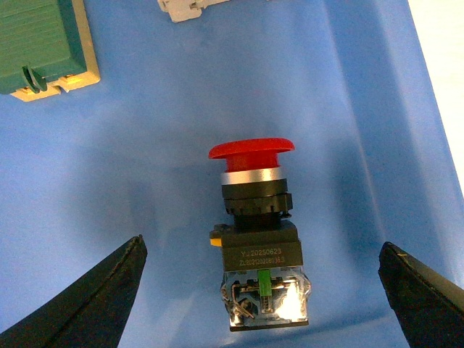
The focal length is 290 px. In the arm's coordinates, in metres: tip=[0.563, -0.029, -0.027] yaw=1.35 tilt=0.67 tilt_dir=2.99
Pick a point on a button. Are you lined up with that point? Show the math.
Button: at (257, 240)
Going straight down, the gripper lands at: (255, 237)
Gap right in the picture ≈ 0.001 m
Gap up in the picture ≈ -0.001 m
Picture right, in the arm's axes = (cos(yaw), sin(yaw)) = (cos(1.35), sin(1.35)) = (0.219, 0.976)
Picture up, in the arm's axes = (-sin(yaw), cos(yaw)) = (-0.976, 0.219)
Move = gap right · picture right + gap up · picture up = 0.001 · (0.219, 0.976) + (-0.001) · (-0.976, 0.219) = (0.001, 0.001) m
Target = tip + move = (0.563, -0.029) + (0.001, 0.001) = (0.564, -0.028) m
Distance to move = √(0.001² + 0.001²) = 0.001 m
Lined up (within 0.02 m)? 0.001 < 0.02, so yes
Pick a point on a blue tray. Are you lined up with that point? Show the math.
Blue tray: at (362, 109)
Going straight down, the gripper lands at: (255, 237)
Gap right in the picture ≈ 0.052 m
Gap up in the picture ≈ 0.060 m
Picture right, in the arm's axes = (cos(yaw), sin(yaw)) = (cos(1.35), sin(1.35)) = (0.219, 0.976)
Picture up, in the arm's axes = (-sin(yaw), cos(yaw)) = (-0.976, 0.219)
Move = gap right · picture right + gap up · picture up = 0.052 · (0.219, 0.976) + 0.060 · (-0.976, 0.219) = (-0.047, 0.064) m
Target = tip + move = (0.563, -0.029) + (-0.047, 0.064) = (0.516, 0.035) m
Distance to move = √((-0.047)² + 0.064²) = 0.079 m
Lined up (within 0.02 m)? 0.079 ≥ 0.02, so no
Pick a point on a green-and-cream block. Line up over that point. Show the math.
Green-and-cream block: at (43, 43)
Going straight down, the gripper lands at: (255, 237)
Gap right in the picture ≈ -0.092 m
Gap up in the picture ≈ 0.082 m
Picture right, in the arm's axes = (cos(yaw), sin(yaw)) = (cos(1.35), sin(1.35)) = (0.219, 0.976)
Picture up, in the arm's axes = (-sin(yaw), cos(yaw)) = (-0.976, 0.219)
Move = gap right · picture right + gap up · picture up = -0.092 · (0.219, 0.976) + 0.082 · (-0.976, 0.219) = (-0.100, -0.072) m
Target = tip + move = (0.563, -0.029) + (-0.100, -0.072) = (0.463, -0.101) m
Distance to move = √((-0.100)² + (-0.072)²) = 0.123 m
Lined up already (within 0.02 m)? 0.123 ≥ 0.02, so no
